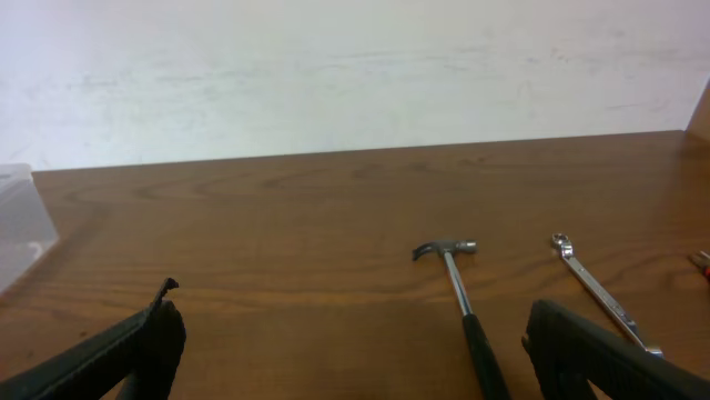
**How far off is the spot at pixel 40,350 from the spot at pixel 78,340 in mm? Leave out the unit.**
27

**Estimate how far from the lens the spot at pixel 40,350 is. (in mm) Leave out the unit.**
298

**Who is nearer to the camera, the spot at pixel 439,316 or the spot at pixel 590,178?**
spot at pixel 439,316

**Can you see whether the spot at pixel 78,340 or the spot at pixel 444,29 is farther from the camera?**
spot at pixel 444,29

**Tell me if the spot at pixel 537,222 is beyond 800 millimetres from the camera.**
nope

